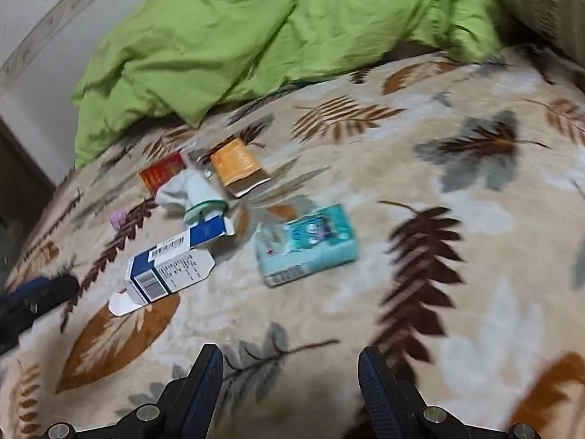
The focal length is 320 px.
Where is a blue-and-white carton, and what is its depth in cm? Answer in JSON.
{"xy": [171, 267], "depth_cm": 27.6}
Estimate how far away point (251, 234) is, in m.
0.308
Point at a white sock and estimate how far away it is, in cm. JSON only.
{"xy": [191, 193], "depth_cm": 32.3}
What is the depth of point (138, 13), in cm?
52.9
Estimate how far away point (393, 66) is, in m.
0.478
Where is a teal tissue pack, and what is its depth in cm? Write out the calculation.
Position in the image: (307, 242)
Edge pixels: (257, 259), (353, 230)
Size in the image = √((353 − 257)² + (259 − 230)²) = 100 px
Physical size ≈ 7.9 cm
Distance from the camera = focal length × physical size ÷ size in the image = 320 × 7.9 ÷ 100 = 25.3 cm
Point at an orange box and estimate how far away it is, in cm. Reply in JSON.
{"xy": [239, 165], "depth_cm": 35.6}
